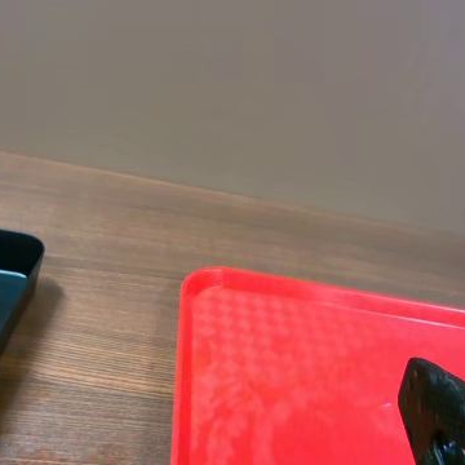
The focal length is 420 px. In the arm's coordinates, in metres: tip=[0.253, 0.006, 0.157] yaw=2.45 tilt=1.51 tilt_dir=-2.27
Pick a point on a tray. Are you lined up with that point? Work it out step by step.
Tray: at (320, 349)
Going straight down, the gripper lands: below the image
Error right in the image ~ 0.149 m
Error up in the image ~ 0.203 m
Image right, in the arm's axes = (cos(yaw), sin(yaw)) = (cos(2.45), sin(2.45)) = (-0.770, 0.638)
Image up, in the arm's axes = (-sin(yaw), cos(yaw)) = (-0.638, -0.770)
Move = error right * image right + error up * image up = 0.149 * (-0.770, 0.638) + 0.203 * (-0.638, -0.770) = (-0.244, -0.061) m
Target = tip + move = (0.253, 0.006) + (-0.244, -0.061) = (0.009, -0.055) m
Length of the move = sqrt((-0.244)**2 + (-0.061)**2) = 0.252 m
Lined up (within 0.02 m)? 0.252 >= 0.02, so no
